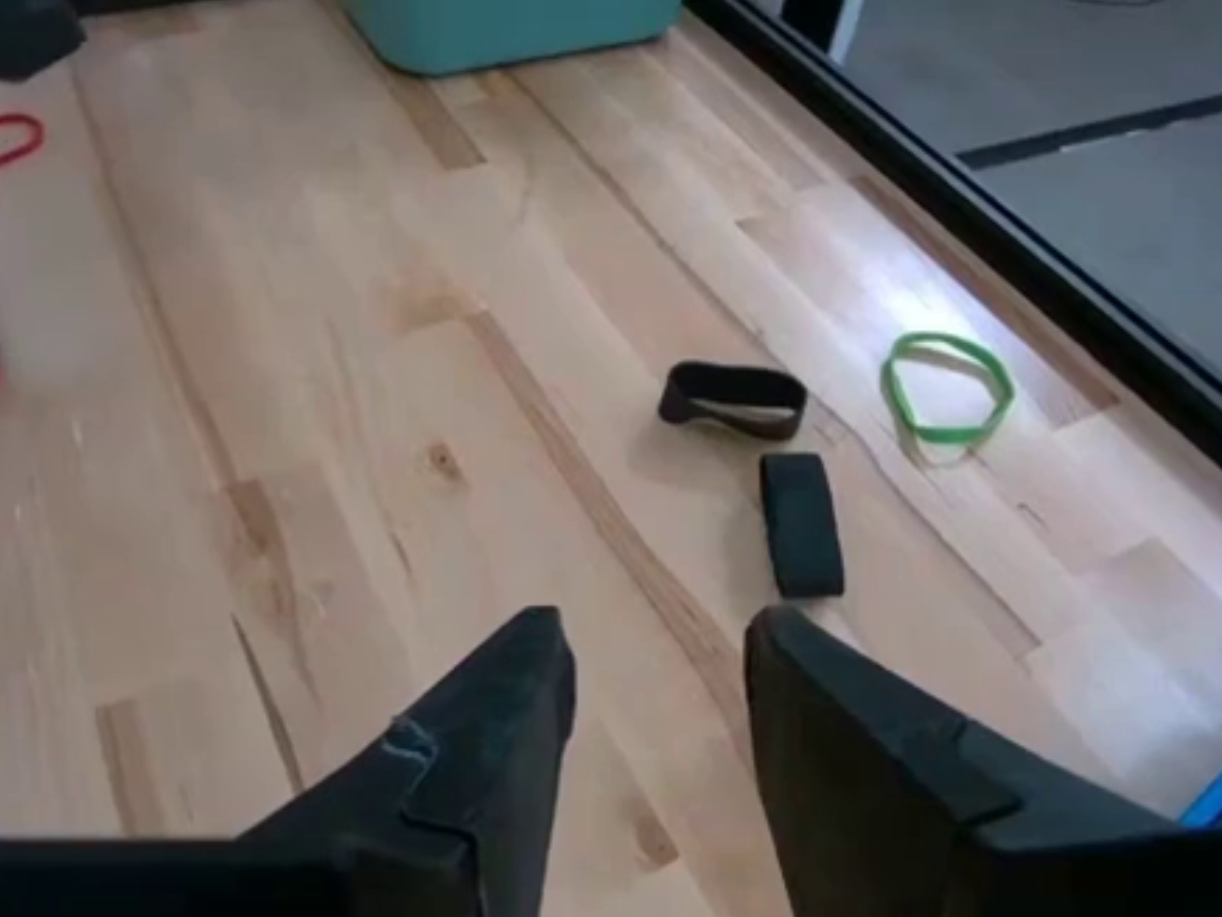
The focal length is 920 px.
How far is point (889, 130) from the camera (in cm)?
46.2
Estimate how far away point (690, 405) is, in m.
0.339
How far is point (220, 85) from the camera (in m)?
0.462
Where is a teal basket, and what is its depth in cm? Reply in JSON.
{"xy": [435, 37], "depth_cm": 46.2}
